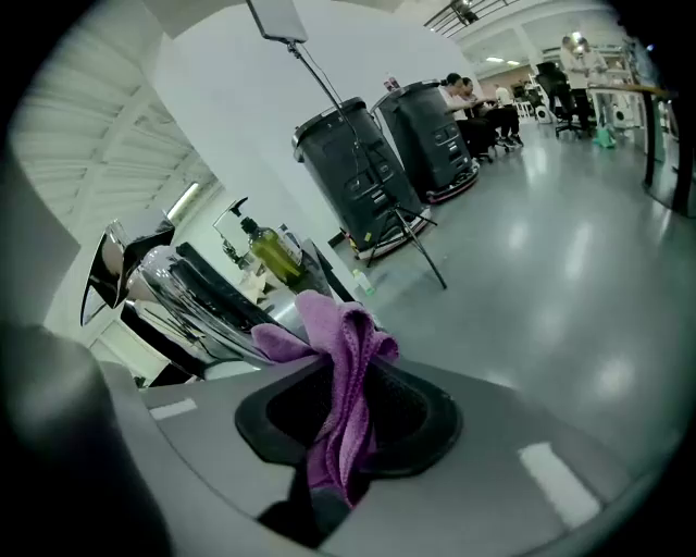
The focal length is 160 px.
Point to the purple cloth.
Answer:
(346,325)

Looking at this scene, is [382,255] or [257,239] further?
[382,255]

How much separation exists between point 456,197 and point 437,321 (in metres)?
1.170

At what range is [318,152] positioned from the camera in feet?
2.782

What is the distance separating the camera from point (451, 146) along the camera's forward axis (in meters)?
1.044

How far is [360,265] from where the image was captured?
1.256 m

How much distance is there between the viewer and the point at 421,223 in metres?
1.123

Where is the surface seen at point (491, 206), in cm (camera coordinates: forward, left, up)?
(91.0, -99.0, 49.8)

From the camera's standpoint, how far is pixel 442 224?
106.7cm

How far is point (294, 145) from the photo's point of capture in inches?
33.29

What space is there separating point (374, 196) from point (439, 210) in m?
0.602

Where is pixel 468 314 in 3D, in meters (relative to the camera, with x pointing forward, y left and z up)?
(0.572, -0.468, -0.155)

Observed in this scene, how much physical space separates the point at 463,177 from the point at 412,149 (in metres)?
0.517

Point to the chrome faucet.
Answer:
(181, 287)

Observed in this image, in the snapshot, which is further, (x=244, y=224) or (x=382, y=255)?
(x=382, y=255)

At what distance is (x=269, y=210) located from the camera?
0.752 metres

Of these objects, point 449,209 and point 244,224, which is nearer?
point 244,224

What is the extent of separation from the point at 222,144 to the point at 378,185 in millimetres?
910

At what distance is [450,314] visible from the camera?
616mm
